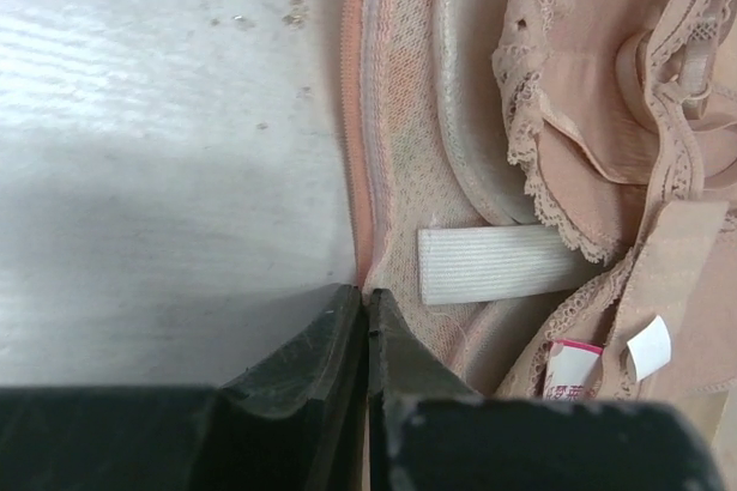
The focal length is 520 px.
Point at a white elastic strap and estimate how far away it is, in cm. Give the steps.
Position in the image: (490, 262)
Edge pixels: (508, 226), (511, 297)
Size in pixels = √((511 - 508)² + (297 - 226)²) = 71 px
Actual size ≈ 2.1 cm
Depth = focal length × actual size / size in pixels = 520 × 2.1 / 71 = 15.4 cm
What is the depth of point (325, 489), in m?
0.071
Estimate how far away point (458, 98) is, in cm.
13.5
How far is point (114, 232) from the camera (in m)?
0.118
